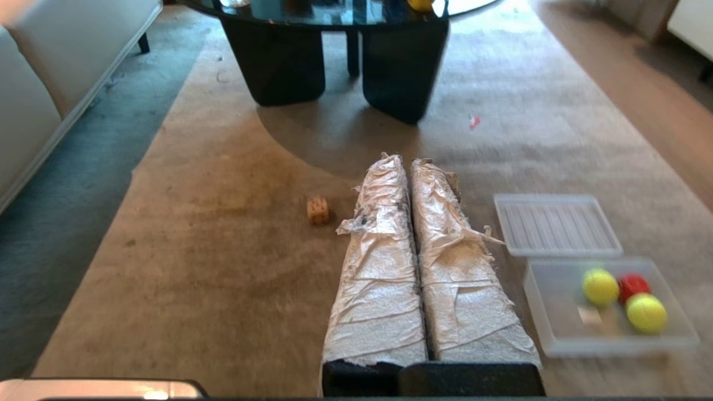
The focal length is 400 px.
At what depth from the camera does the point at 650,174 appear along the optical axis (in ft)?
3.700

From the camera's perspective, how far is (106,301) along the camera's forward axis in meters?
0.876

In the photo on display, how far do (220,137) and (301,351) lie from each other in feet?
2.457

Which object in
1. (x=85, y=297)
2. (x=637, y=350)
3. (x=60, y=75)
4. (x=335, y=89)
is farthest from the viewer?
(x=335, y=89)

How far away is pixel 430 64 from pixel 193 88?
0.869 m

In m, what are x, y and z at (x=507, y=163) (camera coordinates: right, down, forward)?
(0.442, -0.107, 1.158)

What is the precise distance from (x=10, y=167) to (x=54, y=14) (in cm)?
40.8

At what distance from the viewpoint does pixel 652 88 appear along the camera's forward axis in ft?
4.800

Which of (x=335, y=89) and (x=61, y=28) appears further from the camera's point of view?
(x=335, y=89)

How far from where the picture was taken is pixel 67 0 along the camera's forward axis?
1.052 meters

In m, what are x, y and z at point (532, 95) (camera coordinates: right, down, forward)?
(0.635, -0.378, 1.424)

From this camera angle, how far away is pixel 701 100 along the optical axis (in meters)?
1.405

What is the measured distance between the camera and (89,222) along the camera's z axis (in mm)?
1033

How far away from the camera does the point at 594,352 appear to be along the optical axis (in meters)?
0.774

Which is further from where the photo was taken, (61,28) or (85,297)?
(61,28)

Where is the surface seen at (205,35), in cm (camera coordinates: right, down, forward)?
(-65.5, -71.5, 176.8)

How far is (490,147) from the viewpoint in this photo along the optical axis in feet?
3.972

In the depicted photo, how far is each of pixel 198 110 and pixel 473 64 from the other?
1.046 meters

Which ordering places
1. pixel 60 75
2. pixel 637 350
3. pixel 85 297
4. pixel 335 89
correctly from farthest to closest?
pixel 335 89
pixel 60 75
pixel 85 297
pixel 637 350

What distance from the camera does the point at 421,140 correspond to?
123.9cm

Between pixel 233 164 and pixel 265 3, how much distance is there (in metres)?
0.468

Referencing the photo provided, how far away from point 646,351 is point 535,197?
1.411 feet

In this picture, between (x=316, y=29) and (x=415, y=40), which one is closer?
(x=316, y=29)
